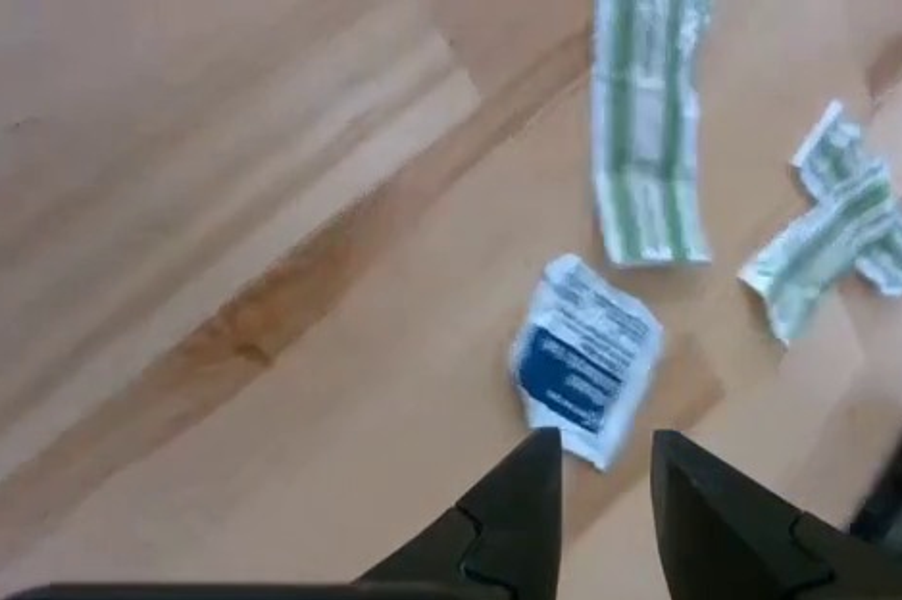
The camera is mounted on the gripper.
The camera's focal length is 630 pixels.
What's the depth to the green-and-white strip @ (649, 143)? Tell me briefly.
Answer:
Roughly 187 millimeters from the viewpoint.
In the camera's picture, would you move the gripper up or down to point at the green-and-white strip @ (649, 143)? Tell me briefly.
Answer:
Up, in the camera frame.
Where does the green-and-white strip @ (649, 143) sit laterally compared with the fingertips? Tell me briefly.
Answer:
20 millimeters right, more or less.
